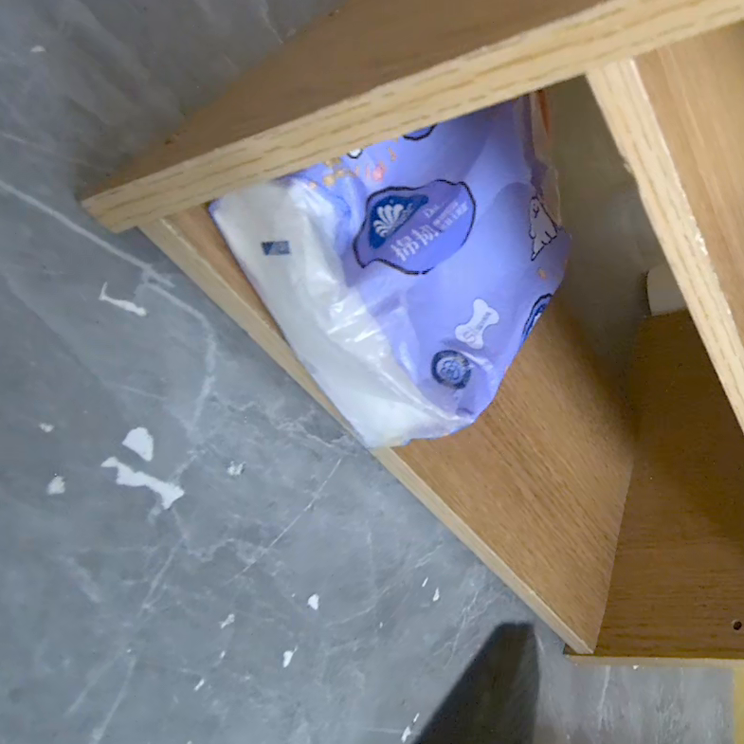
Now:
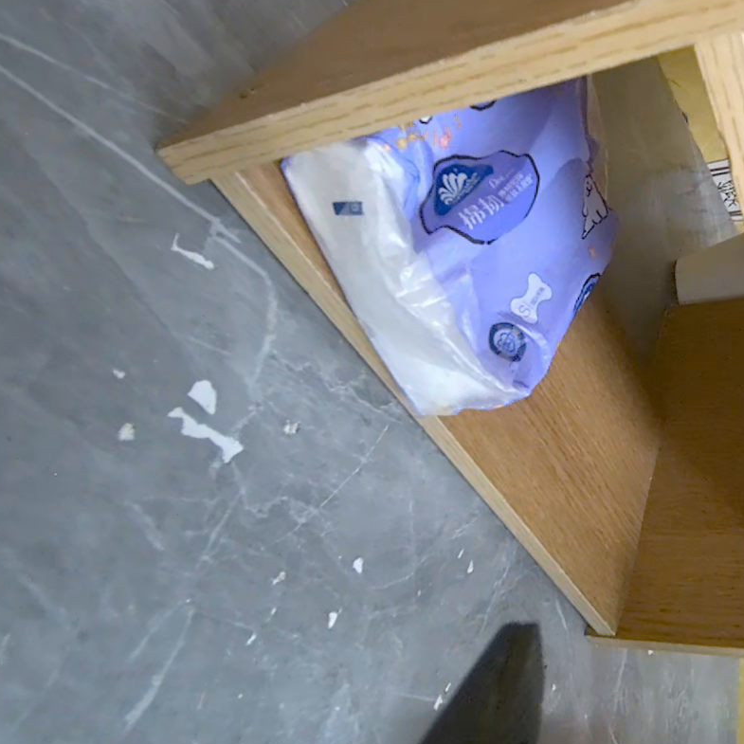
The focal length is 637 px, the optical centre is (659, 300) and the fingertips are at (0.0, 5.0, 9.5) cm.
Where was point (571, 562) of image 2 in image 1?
[542, 583]
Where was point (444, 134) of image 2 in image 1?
[377, 166]
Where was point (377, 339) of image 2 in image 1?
[318, 375]
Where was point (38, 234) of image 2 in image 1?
out of view
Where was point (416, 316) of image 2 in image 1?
[350, 350]
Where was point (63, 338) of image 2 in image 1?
out of view
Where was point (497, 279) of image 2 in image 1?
[437, 307]
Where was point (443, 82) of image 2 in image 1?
[348, 122]
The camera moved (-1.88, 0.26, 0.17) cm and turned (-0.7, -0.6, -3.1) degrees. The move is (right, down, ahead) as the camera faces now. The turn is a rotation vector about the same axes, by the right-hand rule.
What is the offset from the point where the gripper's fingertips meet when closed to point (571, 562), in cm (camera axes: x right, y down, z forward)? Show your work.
In image 1: (542, 583)
Lens distortion: small
With the camera's turn undone = (542, 583) rotated by (0.7, 0.6, 3.1) degrees = (535, 567)
Parallax in x = 535 - 571 = -36 px
Pixels from centre = 535 - 659 = -124 px
Depth = (focal length · move right - pixels from centre · move ahead) / parallax = (637 · (-1.88) - (-124) · 0.17) / (-36) = (-1197.56 - (-21.08)) / (-36) = -1176.48 / (-36) = 32.7 cm
Right of the camera ≈ -4.6 cm
Down from the camera ≈ 12.7 cm
From the fingertips = (right, down, depth) - fingertips = (-4.6, 12.7, 32.7) - (0.0, 5.0, 9.5) = (-4.6, 7.7, 23.2) cm
Between the fingers? no
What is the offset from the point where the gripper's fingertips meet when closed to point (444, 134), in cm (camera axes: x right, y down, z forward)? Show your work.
In image 1: (377, 166)
Lens distortion: small
With the camera's turn undone = (377, 166) rotated by (0.7, 0.6, 3.1) degrees = (392, 144)
Parallax in x = 392 - 444 = -52 px
Pixels from centre = 392 - 659 = -267 px
Depth = (focal length · move right - pixels from centre · move ahead) / parallax = (637 · (-1.88) - (-267) · 0.17) / (-52) = (-1197.56 - (-45.39)) / (-52) = -1152.17 / (-52) = 22.2 cm
Right of the camera ≈ -7.5 cm
Down from the camera ≈ -5.4 cm
From the fingertips = (right, down, depth) - fingertips = (-7.5, -5.4, 22.2) - (0.0, 5.0, 9.5) = (-7.5, -10.4, 12.7) cm
Between the fingers? no
